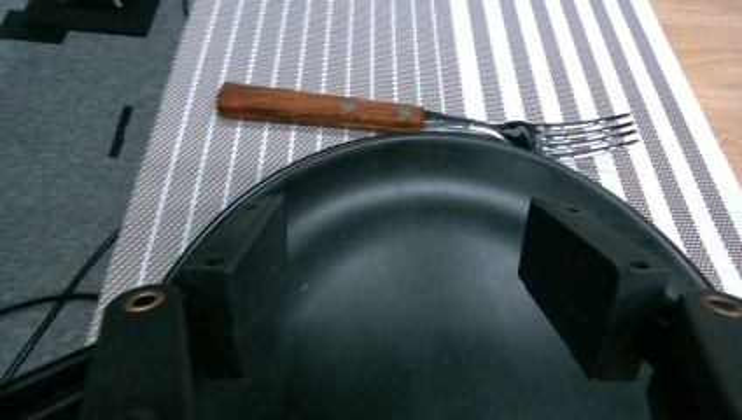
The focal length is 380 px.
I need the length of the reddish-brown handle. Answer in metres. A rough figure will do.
0.10 metres
